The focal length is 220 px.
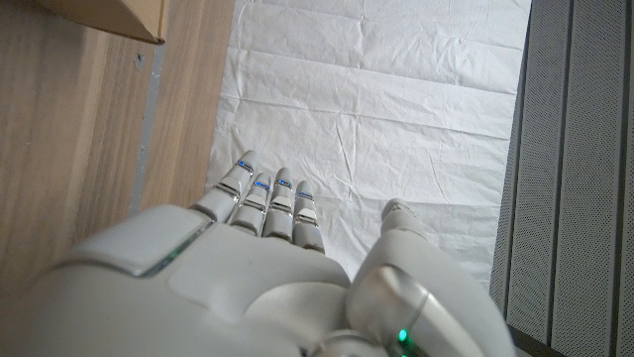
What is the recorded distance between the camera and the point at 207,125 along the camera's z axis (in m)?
0.47

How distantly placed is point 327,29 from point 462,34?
0.39 metres

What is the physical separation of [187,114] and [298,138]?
25.2 centimetres

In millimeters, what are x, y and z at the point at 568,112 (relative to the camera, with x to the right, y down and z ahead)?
(1278, -330, 1100)

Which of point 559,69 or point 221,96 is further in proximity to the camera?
point 559,69

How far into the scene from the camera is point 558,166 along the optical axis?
1.11 meters

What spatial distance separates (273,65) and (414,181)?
1.513ft

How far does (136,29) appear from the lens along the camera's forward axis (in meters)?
0.14

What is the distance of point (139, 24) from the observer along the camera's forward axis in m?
0.13

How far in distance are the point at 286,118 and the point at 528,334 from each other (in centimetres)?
157.9

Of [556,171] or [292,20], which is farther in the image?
[556,171]

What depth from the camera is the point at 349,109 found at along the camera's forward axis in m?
0.57

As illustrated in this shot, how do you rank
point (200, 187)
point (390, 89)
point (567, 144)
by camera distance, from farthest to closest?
point (567, 144)
point (390, 89)
point (200, 187)

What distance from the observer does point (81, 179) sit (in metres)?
0.18

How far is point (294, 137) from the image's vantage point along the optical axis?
1.793 ft

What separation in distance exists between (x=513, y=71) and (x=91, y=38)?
3.046 ft

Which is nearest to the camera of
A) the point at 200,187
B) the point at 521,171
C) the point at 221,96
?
the point at 200,187

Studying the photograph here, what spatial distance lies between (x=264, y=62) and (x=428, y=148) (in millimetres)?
481

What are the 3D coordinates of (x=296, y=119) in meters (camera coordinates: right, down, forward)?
(-0.040, -0.149, 0.550)

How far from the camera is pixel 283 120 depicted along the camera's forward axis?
54.5 cm

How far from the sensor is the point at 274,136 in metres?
0.54

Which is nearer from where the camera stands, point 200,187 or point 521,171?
point 200,187

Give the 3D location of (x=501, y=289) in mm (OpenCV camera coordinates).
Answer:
(1107, 569, 1286)
